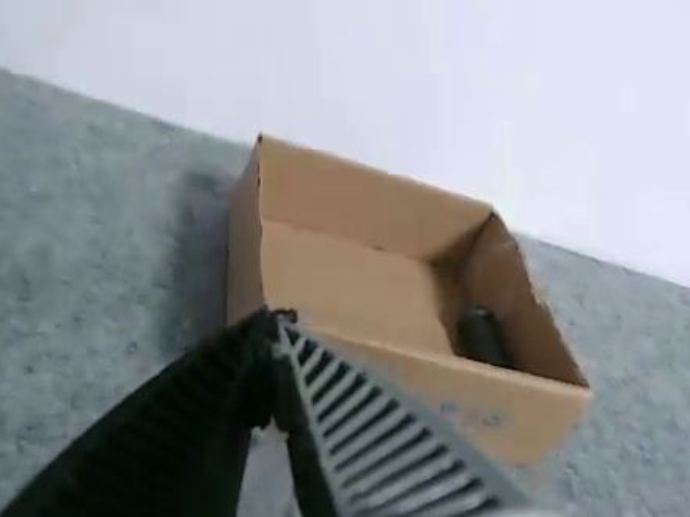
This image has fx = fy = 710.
Which sits closer to the camera, the point at [583, 54] or the point at [66, 423], in this frame?
point at [66, 423]

Is the point at [670, 256] further away from the camera than the point at [414, 269]? Write 1 for yes and 0 for no.
1

how much farther is the point at [561, 244] compared to the point at [2, 370]
[mm] Leave out the unit.
287

How far back from the lens is the point at [473, 176]? [mm] Leave out the unit.
512

distance the point at [414, 269] and the point at [66, 423]
[mm] Leave out the unit.
239

Quick check: how far is the point at [2, 370] from the point at [473, 176]? [mm] Leave out the unit.
346

